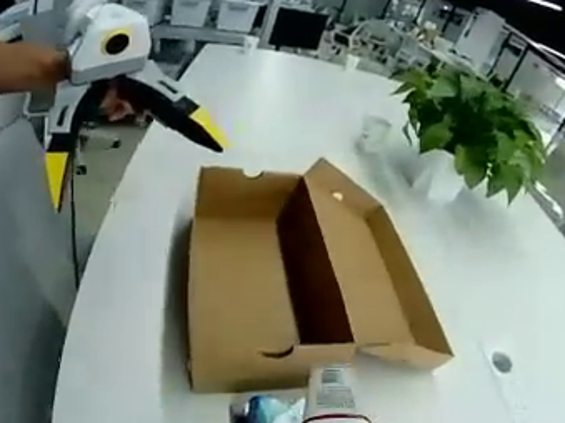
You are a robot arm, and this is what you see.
[request] How far does pixel <242, 417> lie from the point of view of this shot in cm?
[reply] 30.7
[request] Work out how far pixel <447, 180> is from the camera's viewpoint. Measure in cm.
[reply] 72.8
[request] Report the depth value at pixel <314, 332>. Measure in cm.
[reply] 39.3
